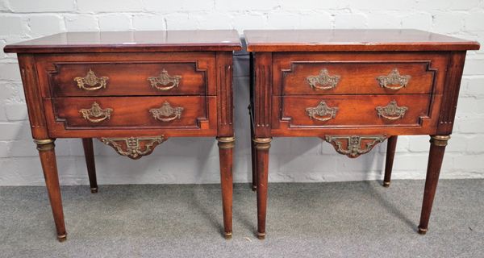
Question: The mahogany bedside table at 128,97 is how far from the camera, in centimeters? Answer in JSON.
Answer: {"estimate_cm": 151}

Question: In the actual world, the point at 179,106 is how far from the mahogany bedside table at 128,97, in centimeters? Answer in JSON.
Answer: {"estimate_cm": 14}

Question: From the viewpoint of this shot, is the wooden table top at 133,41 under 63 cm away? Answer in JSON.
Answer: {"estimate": false}

